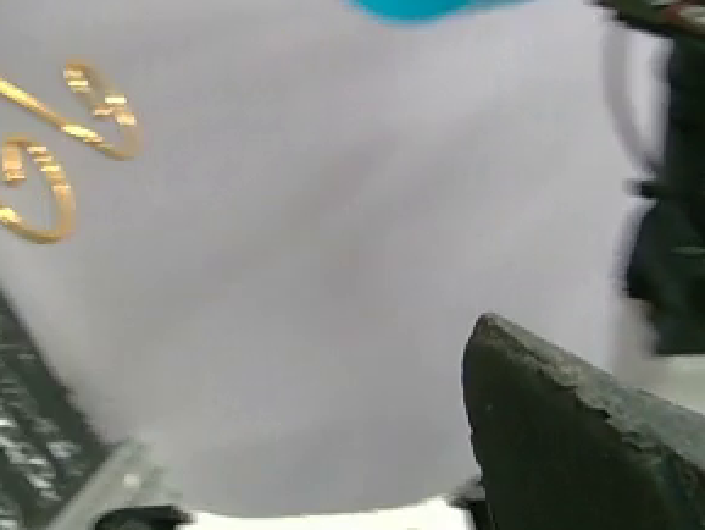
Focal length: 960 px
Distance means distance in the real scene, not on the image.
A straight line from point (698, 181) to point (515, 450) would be 0.375 m long.
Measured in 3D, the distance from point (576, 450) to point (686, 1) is 0.325 m.
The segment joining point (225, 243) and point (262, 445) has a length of 0.203 m.
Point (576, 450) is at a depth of 0.110 m.
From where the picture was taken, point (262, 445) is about 0.937 m away.
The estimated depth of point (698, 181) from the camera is 0.473 m.
